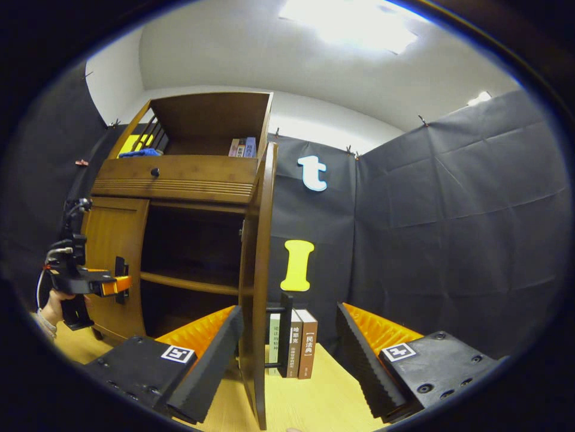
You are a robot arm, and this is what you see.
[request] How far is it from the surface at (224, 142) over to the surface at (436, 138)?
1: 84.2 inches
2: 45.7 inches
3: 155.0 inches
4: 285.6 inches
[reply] 2
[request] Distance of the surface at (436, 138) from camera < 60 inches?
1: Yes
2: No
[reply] 1
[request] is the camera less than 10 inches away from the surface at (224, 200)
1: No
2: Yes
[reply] 1
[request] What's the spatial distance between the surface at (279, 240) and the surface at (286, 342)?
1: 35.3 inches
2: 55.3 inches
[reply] 1
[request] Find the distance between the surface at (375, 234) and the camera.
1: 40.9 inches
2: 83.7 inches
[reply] 1
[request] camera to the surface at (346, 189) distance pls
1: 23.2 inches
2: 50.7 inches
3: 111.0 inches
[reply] 2
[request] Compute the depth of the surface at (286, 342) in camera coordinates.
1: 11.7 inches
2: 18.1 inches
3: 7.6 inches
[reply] 3
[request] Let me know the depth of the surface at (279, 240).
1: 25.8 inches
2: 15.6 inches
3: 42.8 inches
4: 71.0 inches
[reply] 3
